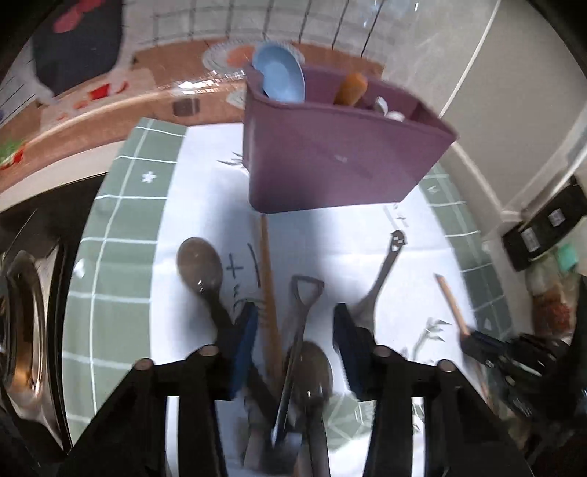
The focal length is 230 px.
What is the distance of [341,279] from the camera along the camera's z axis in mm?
176

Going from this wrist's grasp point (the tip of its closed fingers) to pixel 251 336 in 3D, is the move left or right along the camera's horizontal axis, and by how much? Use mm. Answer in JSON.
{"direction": "left", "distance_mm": 20}

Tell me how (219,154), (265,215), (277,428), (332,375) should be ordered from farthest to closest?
(219,154) > (265,215) > (332,375) > (277,428)

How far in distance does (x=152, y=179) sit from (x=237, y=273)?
0.131m

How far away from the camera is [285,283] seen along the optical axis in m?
0.165

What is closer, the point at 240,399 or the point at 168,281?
the point at 240,399

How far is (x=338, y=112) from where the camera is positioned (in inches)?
4.43

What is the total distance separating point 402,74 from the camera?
21.9 cm

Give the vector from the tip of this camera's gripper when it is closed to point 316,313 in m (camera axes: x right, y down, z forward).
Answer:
(0.016, 0.013, 0.028)

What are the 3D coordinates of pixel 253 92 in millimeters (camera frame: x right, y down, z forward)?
(-23, -88, 104)

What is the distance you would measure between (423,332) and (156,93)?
1.242 feet

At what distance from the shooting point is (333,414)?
0.406 ft

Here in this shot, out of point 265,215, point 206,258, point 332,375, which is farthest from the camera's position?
point 265,215

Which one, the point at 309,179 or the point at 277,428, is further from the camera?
the point at 309,179

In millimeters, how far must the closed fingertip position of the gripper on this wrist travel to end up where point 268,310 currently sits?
30

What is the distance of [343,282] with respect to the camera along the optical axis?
17.5cm

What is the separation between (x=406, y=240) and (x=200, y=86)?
0.946ft

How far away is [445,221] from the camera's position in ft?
0.795

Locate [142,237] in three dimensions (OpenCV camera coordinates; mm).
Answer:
(-123, -9, 153)

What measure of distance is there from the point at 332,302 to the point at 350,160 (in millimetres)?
107

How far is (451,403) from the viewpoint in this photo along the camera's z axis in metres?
0.045

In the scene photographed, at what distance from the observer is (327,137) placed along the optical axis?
0.428 feet

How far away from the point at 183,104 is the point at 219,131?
0.060 m

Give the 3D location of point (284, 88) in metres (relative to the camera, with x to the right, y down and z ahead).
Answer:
(-0.008, -0.124, 0.144)

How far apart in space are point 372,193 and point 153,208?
205mm

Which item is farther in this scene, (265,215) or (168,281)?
(265,215)

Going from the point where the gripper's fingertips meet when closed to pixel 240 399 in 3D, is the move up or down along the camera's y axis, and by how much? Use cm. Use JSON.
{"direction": "down", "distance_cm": 6.3}
